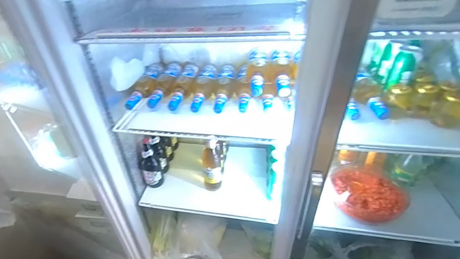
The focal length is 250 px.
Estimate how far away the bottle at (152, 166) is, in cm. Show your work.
Edge pixels: (143, 140), (160, 185)
Real size ~ 19.3 cm
Apparent size = sqrt((160 - 143)**2 + (185 - 140)**2) = 48 px
Depth = focal length * real size / apparent size = 250 * 19.3 / 48 = 100.5 cm
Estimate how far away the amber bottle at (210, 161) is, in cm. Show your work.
Edge pixels: (209, 139), (215, 190)
Real size ~ 19.2 cm
Apparent size = sqrt((215 - 209)**2 + (190 - 139)**2) = 51 px
Depth = focal length * real size / apparent size = 250 * 19.2 / 51 = 94.1 cm
